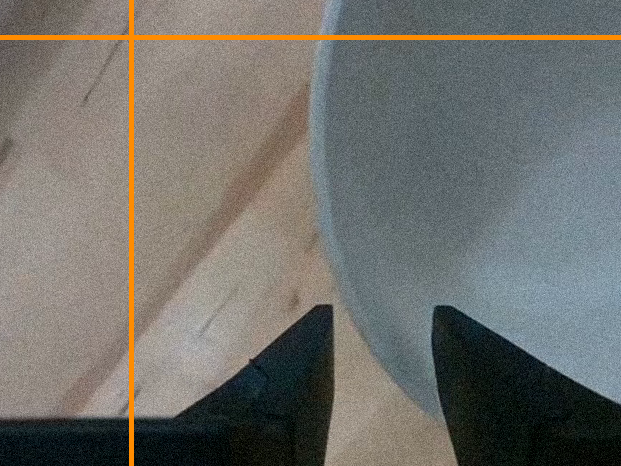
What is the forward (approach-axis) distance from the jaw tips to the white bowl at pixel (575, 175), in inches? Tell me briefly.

Around 2.4 inches forward.

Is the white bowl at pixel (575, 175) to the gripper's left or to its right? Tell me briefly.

Right!

